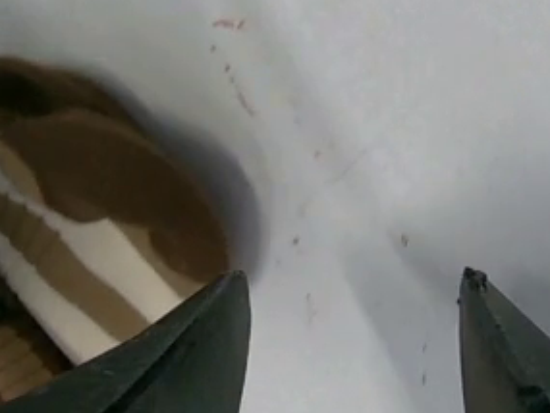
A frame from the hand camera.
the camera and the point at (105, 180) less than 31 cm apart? Yes
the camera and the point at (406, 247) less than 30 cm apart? Yes
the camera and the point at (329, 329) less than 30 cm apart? Yes
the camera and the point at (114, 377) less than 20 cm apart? Yes
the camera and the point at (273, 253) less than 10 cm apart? No
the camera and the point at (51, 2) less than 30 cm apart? Yes
